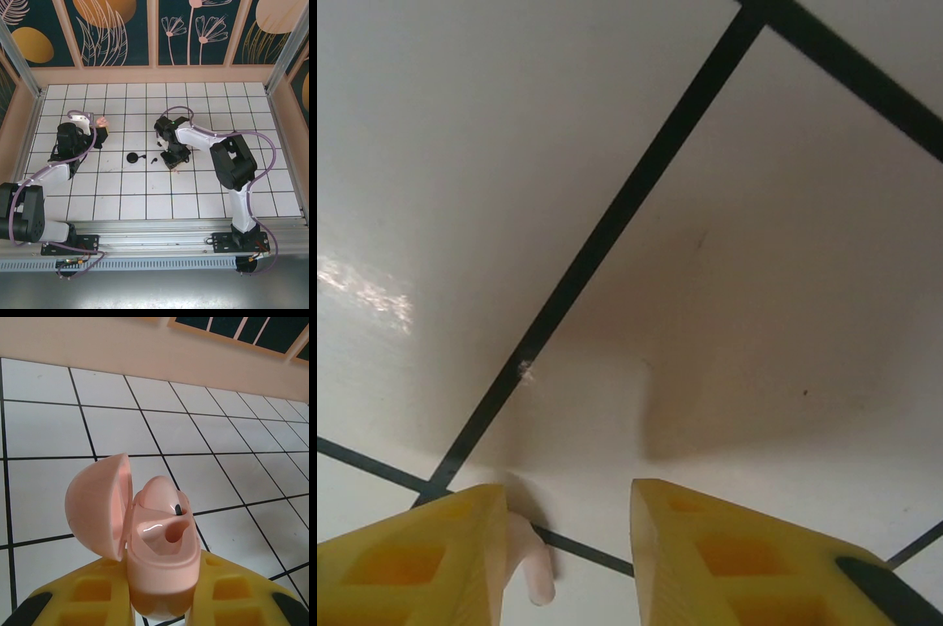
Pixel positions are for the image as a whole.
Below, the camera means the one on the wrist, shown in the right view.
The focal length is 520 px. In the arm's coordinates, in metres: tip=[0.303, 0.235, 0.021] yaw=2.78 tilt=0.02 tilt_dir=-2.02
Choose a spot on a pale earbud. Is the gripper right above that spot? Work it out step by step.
Pale earbud: at (527, 562)
Where the gripper would land: (566, 469)
Error right in the picture ≈ -0.009 m
Error up in the picture ≈ -0.022 m
Picture right, in the arm's axes = (cos(yaw), sin(yaw)) = (cos(2.78), sin(2.78)) = (-0.935, 0.354)
Picture up, in the arm's axes = (-sin(yaw), cos(yaw)) = (-0.354, -0.935)
Move = error right × picture right + error up × picture up = -0.009 × (-0.935, 0.354) + (-0.022) × (-0.354, -0.935) = (0.016, 0.017) m
Goal = tip + move = (0.303, 0.235) + (0.016, 0.017) = (0.319, 0.252) m
Distance to move = √(0.016² + 0.017²) = 0.023 m
Lined up (within 0.02 m)? 0.023 ≥ 0.02, so no
